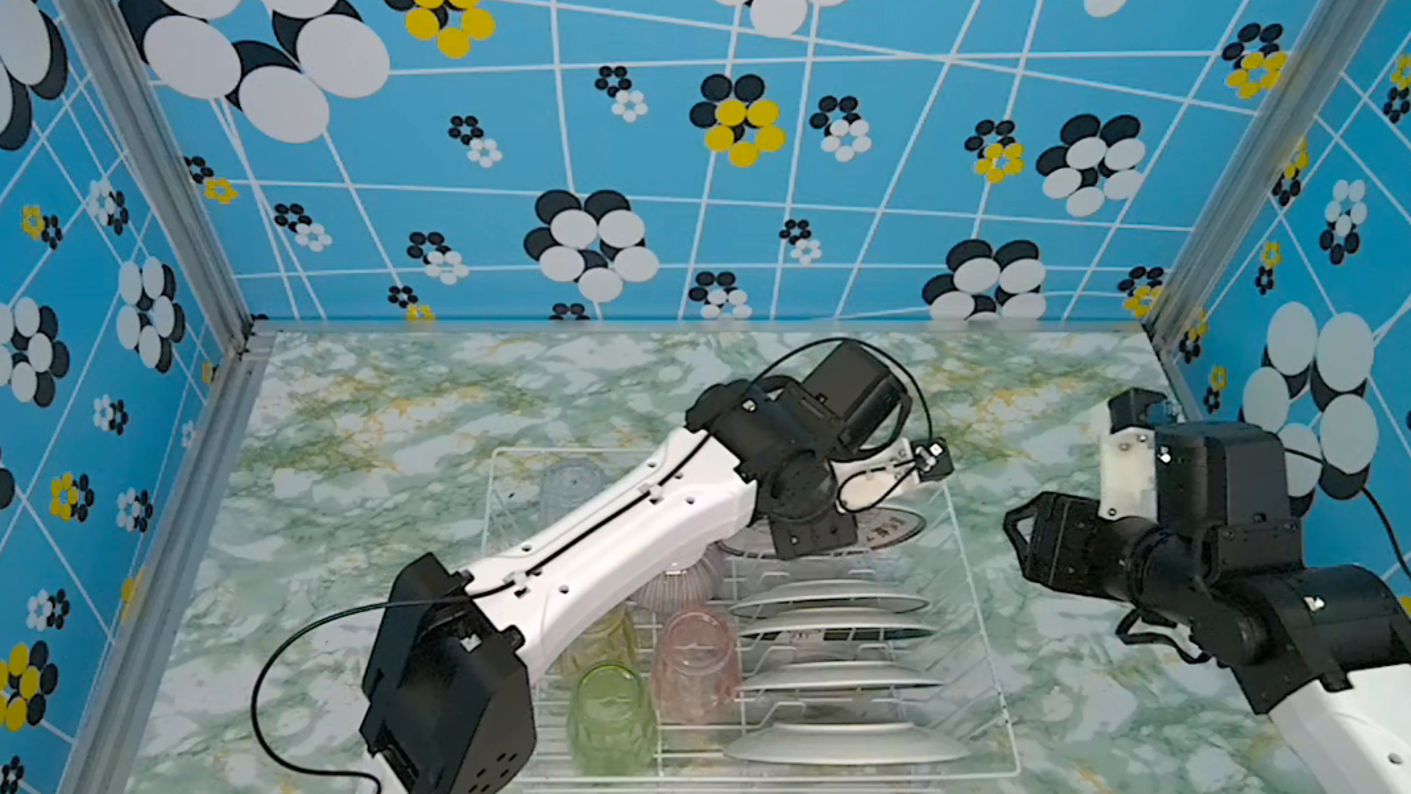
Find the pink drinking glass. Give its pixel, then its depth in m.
(685, 673), 0.822 m
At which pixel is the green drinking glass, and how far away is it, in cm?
(608, 739), 79.5 cm
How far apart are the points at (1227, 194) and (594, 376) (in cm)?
74.8
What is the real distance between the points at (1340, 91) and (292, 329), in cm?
119.2
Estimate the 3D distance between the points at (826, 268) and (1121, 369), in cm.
37.7
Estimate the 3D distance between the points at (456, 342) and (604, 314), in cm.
19.3
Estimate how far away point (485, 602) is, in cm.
51.6
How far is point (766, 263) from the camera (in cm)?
120.5
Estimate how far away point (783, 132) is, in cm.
106.3
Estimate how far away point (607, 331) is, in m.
1.244
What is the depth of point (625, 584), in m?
0.559
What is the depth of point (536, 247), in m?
1.180
